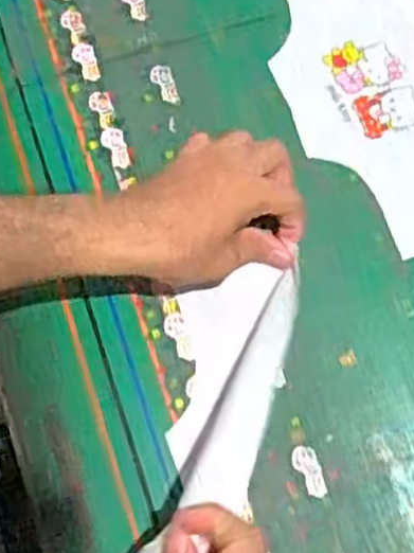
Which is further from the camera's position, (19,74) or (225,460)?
(19,74)

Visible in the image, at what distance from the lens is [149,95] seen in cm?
58.4

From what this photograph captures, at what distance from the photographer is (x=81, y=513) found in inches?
19.64

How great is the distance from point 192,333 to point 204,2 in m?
0.272

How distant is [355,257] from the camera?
0.538 meters

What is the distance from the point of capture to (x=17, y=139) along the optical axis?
0.597m

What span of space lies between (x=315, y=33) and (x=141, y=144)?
0.164m

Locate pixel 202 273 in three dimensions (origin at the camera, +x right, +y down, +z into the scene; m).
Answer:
(-0.002, -0.001, 0.488)

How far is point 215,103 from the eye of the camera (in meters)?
0.583

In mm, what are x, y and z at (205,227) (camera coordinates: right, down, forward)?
(0, -30, 472)

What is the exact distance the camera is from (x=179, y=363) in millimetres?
519

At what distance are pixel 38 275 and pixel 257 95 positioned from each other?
233 mm

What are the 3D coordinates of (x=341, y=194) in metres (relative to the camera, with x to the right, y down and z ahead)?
(0.100, -0.060, 0.558)

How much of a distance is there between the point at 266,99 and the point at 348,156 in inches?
3.03

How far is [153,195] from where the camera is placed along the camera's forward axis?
47.8cm

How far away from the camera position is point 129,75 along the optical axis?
1.942 feet

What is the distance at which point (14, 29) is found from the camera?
0.609m

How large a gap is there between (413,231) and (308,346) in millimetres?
117

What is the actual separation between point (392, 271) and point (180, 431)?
0.186m

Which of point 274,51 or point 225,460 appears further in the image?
point 274,51
